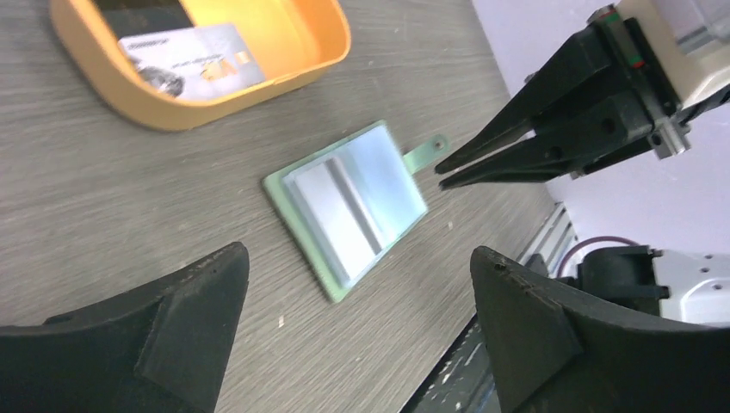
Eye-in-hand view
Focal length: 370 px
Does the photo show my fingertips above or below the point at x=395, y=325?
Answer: The fingertips appear above the point at x=395, y=325 in the photo.
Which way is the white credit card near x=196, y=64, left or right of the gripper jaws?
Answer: It's left for the white credit card near x=196, y=64.
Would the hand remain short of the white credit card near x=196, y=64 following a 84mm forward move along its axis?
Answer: Yes.
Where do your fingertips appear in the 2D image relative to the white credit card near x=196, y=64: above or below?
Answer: In the 2D image, the fingertips are below the white credit card near x=196, y=64.
